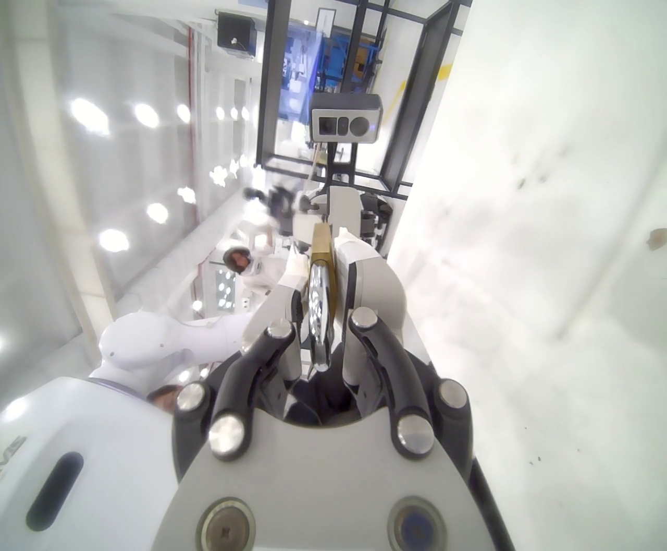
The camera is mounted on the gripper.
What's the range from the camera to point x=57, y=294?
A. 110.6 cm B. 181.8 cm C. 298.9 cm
C.
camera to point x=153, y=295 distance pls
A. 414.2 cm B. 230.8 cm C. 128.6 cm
A.
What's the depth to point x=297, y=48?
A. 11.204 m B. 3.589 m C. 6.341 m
B.
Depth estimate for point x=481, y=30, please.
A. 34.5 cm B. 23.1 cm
A.
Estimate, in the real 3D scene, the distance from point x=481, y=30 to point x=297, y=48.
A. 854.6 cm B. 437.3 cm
B.
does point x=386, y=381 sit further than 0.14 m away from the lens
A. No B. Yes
A.
